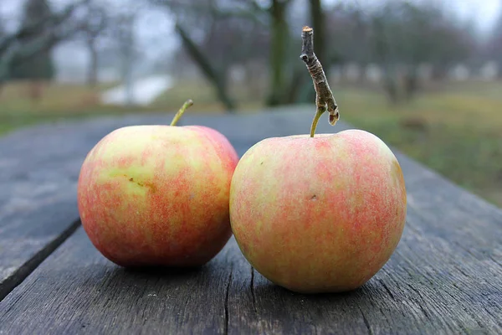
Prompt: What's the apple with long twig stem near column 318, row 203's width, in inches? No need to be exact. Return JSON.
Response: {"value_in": 3}

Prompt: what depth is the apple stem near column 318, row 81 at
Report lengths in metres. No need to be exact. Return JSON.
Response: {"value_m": 0.34}

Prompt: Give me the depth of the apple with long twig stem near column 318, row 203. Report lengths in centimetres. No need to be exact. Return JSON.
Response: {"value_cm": 33}

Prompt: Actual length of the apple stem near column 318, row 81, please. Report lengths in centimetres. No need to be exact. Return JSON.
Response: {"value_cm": 4}

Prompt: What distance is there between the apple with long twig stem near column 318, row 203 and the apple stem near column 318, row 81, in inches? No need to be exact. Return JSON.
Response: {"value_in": 2}

